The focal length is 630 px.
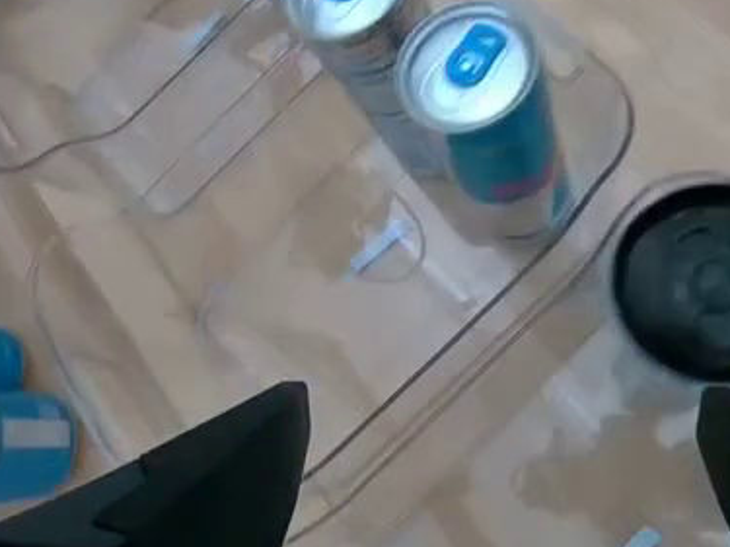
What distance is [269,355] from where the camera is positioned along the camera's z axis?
14.92 inches

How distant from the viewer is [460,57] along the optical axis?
221mm

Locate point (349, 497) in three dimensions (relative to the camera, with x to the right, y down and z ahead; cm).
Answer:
(-0.8, 12.0, 34.0)

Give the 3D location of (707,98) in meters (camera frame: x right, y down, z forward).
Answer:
(0.182, -0.094, 0.316)

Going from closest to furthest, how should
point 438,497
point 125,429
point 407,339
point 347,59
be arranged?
1. point 347,59
2. point 438,497
3. point 407,339
4. point 125,429

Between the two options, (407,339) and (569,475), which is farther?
(407,339)

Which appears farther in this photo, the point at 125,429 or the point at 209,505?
the point at 125,429

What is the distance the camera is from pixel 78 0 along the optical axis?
0.518 meters

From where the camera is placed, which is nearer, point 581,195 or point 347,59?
point 347,59

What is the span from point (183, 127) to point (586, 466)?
1.102 ft

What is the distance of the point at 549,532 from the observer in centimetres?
29.5

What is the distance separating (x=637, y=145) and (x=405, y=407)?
18.9cm

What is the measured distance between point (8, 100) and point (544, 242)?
42.7cm

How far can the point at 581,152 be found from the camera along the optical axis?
33.6 cm

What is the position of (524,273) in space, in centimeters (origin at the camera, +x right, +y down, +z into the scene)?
(8.6, 0.0, 33.1)

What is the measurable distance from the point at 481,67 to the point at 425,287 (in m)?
0.156

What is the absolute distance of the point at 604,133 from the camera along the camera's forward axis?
1.094 feet

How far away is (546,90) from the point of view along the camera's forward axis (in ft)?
0.727

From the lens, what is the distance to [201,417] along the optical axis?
0.387m

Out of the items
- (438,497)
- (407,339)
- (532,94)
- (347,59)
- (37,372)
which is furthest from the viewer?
(37,372)

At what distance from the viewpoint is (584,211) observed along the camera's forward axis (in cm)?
32.6

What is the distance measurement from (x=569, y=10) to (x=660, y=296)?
26.1cm

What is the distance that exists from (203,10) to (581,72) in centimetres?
27.3
